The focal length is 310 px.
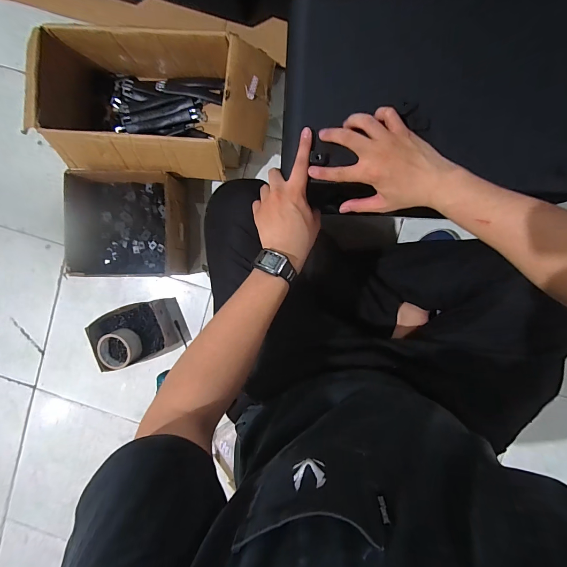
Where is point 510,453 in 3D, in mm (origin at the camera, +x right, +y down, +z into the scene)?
(576, 430, 782)

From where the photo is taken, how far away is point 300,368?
0.51 meters

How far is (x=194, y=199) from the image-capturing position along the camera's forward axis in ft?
2.53

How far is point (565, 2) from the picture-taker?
41.1 cm

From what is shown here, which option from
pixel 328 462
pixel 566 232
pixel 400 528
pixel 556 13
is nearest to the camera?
pixel 400 528

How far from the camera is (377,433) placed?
0.29m

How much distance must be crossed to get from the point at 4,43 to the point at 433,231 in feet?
3.73

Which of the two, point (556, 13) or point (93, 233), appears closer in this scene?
point (556, 13)

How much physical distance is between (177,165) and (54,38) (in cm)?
34.4

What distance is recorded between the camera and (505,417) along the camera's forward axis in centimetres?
49.8

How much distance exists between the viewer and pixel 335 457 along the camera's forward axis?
9.89 inches

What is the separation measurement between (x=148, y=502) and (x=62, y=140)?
28.58 inches

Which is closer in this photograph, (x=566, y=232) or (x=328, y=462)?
(x=328, y=462)

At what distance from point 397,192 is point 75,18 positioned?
102.1cm

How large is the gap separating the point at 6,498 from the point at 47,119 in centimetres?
100.7

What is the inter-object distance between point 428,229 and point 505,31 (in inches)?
13.54

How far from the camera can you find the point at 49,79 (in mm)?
644

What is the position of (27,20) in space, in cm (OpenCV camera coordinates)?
(-64.3, -66.1, 77.4)

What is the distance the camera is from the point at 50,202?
2.729 ft

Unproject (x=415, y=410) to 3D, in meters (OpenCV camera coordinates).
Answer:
(0.155, 0.148, 0.360)

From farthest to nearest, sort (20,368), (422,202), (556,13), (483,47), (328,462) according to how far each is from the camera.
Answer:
(20,368) > (483,47) > (556,13) > (422,202) > (328,462)

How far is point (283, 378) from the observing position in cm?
50.6

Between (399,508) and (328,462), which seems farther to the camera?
(328,462)
